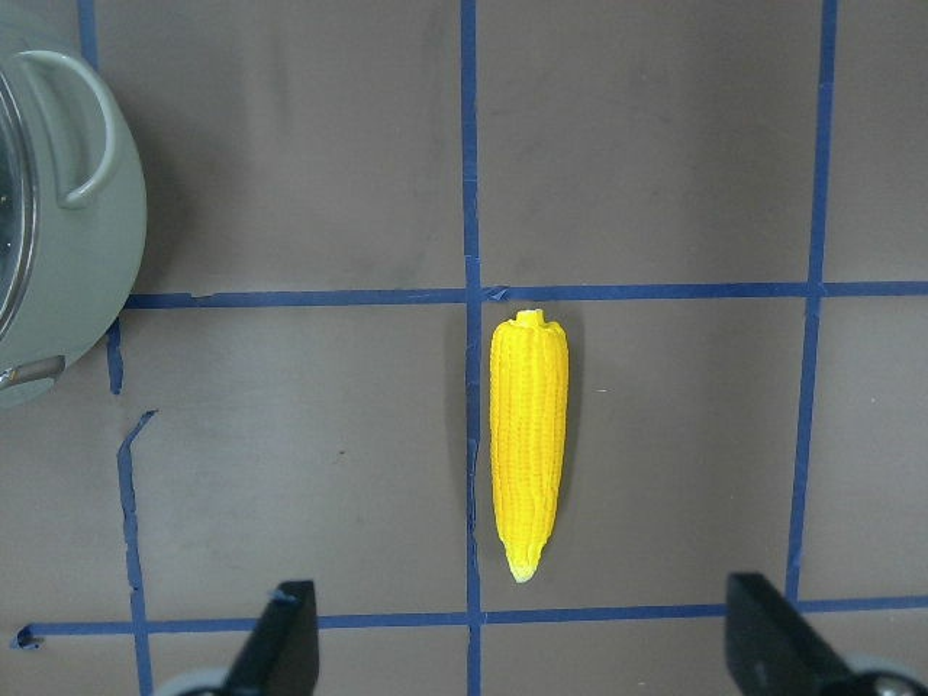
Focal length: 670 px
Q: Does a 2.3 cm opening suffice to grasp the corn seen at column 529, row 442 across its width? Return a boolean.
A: false
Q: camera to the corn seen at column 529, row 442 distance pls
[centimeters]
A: 43.4
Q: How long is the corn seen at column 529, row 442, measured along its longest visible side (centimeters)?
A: 19.0
